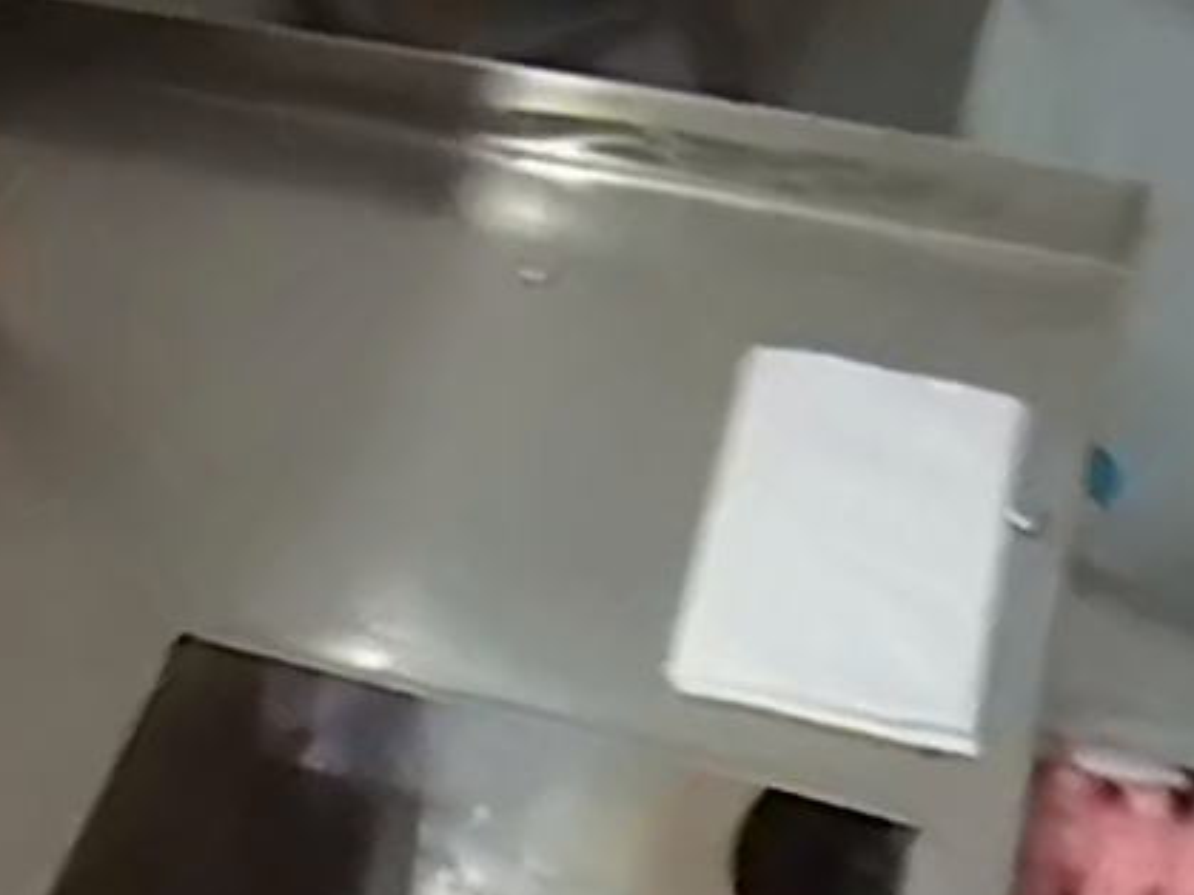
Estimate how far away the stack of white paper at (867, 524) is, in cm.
40.8
